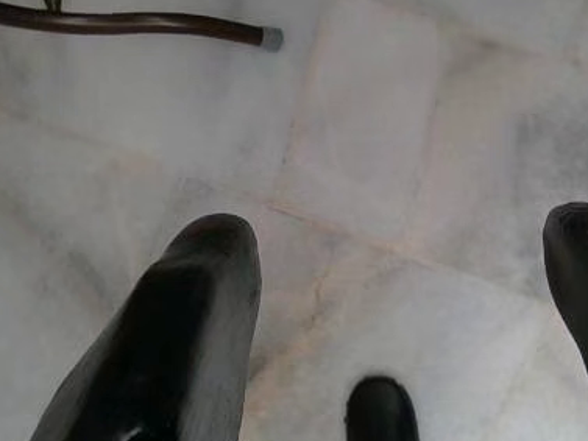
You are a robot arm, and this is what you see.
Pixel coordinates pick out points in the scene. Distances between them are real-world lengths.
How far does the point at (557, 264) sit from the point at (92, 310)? 0.70 m
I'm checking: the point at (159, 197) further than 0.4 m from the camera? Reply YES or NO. YES
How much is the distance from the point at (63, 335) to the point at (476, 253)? 0.47 m
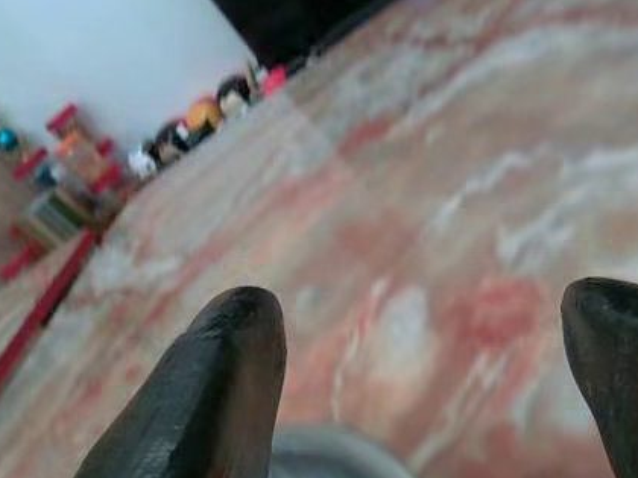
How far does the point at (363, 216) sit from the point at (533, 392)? 0.20 m
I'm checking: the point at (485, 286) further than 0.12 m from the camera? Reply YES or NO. YES
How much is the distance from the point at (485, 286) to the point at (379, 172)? 0.18 m
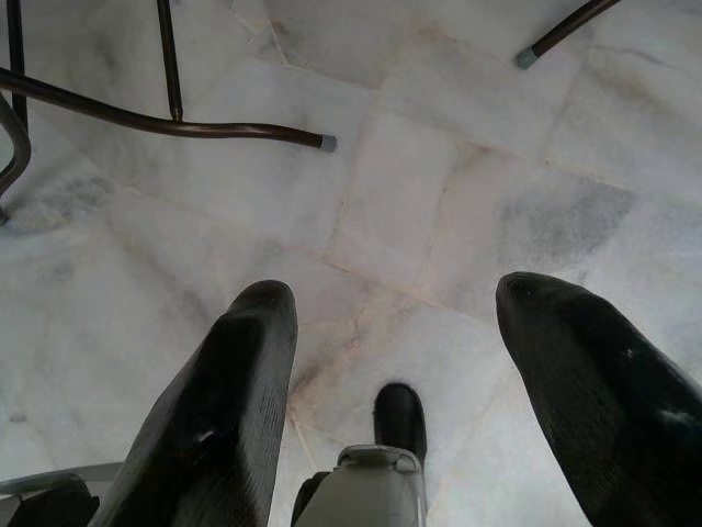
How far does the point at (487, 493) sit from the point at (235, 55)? 0.83 m
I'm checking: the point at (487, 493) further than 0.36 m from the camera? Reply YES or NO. YES
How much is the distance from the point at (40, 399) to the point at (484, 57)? 0.94 m
